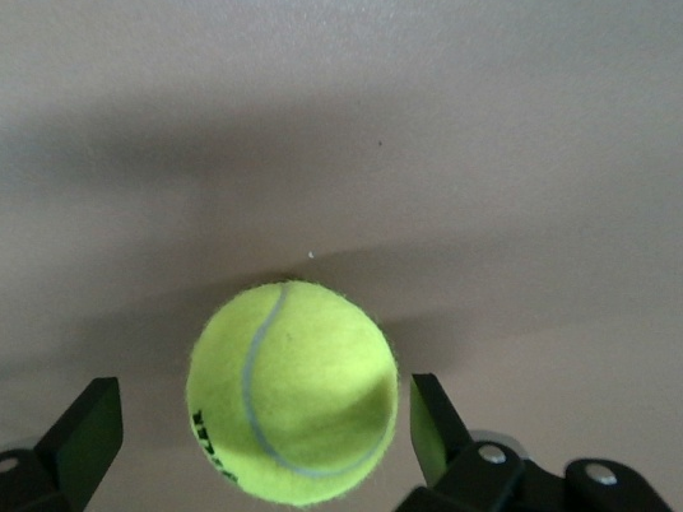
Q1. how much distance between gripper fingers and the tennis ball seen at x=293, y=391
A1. Around 3.1 cm.

